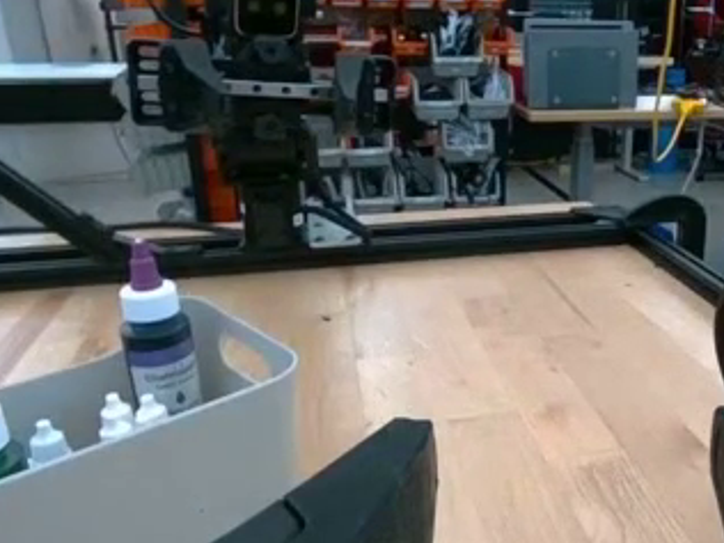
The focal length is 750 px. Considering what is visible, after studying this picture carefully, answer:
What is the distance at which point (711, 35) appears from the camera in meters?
2.647

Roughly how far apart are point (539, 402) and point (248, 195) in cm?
36.1

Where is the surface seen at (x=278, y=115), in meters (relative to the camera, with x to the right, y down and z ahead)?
(-0.058, -0.115, 0.580)

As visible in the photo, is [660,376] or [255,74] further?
[255,74]

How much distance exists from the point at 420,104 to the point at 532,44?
348 millimetres

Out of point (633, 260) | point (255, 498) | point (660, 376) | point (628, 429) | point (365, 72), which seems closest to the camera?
point (255, 498)

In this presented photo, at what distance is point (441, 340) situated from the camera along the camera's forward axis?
0.556 m

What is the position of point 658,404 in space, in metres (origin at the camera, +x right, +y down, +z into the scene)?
(0.187, 0.084, 0.443)

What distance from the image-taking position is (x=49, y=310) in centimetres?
65.5

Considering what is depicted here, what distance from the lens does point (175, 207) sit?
8.781ft

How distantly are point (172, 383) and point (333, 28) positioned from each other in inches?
74.12

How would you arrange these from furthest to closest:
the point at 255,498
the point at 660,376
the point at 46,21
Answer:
the point at 46,21
the point at 660,376
the point at 255,498

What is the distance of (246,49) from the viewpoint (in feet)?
1.810

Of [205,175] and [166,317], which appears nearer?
[166,317]

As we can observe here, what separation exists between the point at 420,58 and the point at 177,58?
167.9 centimetres

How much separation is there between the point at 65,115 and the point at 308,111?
2108 millimetres

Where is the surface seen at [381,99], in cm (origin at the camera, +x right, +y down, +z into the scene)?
(1.8, -13.1, 58.4)

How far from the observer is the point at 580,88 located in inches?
79.67

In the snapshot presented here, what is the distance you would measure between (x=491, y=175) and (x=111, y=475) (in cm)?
197.7

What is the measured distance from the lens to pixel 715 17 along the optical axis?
2842mm

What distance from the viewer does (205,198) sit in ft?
8.446

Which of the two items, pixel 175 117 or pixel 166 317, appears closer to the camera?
pixel 166 317

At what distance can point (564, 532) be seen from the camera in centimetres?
34.0
